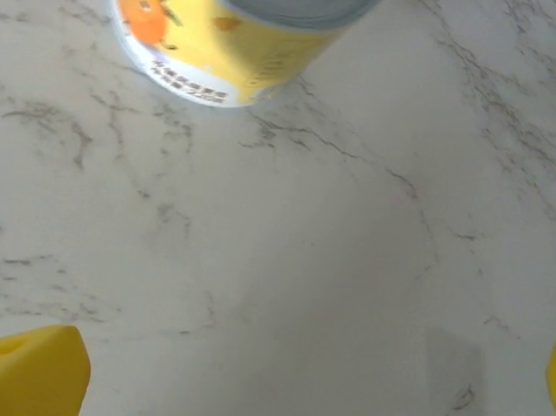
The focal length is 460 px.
Check whether the distance from the camera to the yellow tin @ <246, 14> is below 5 cm. Return JSON. -> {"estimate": false}
Find which of pixel <415, 279> and pixel <53, 101> lies farther from the camera. Return JSON. -> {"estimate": "pixel <415, 279>"}
Say how far the yellow tin @ <246, 14> is from pixel <415, 279>. (in centimetres) Return JSON. -> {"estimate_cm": 12.9}
Pixel <224, 334> — depth (centimetres)? Return JSON. -> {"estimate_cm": 15.7}
